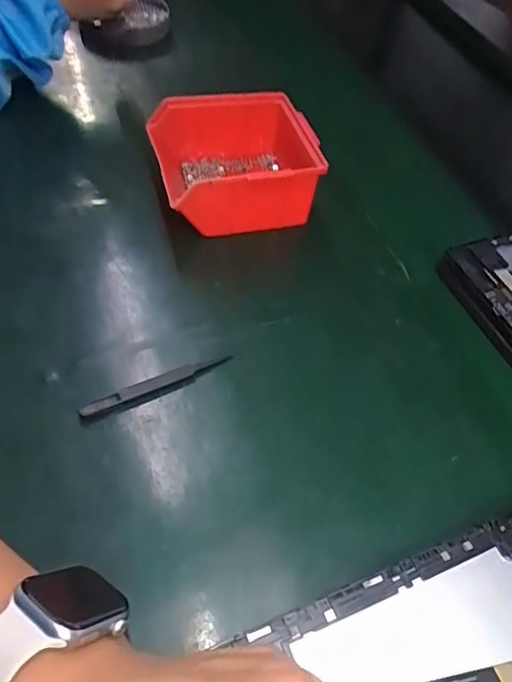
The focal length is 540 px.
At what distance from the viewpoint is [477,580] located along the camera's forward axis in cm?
29.1

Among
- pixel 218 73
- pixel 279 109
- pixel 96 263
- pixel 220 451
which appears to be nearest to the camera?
pixel 220 451

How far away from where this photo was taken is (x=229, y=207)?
424mm

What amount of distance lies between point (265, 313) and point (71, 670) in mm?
272

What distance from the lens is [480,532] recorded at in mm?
305

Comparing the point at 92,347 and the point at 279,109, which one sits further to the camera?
the point at 279,109

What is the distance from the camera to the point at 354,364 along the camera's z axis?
1.294 ft

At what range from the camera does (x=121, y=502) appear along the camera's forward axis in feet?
1.052

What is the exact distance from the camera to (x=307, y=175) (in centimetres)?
42.9

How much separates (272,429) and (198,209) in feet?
0.598

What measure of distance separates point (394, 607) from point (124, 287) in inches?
11.36

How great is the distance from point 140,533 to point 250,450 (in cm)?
8.4

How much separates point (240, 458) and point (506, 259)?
29.1cm

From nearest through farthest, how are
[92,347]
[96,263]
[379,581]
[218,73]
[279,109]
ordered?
1. [379,581]
2. [92,347]
3. [96,263]
4. [279,109]
5. [218,73]

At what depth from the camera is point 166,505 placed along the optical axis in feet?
1.058

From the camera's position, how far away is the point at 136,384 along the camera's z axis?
1.196 feet

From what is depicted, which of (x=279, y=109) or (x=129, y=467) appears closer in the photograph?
(x=129, y=467)

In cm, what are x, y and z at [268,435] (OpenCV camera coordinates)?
(0.8, 6.2, 35.6)

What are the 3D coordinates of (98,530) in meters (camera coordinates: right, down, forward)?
(-0.092, 0.111, 0.313)

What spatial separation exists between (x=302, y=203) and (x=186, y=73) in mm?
305

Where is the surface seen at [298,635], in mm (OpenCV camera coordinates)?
(21, 146, 267)

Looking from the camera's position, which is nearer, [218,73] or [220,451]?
[220,451]

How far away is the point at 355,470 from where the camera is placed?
0.348 metres
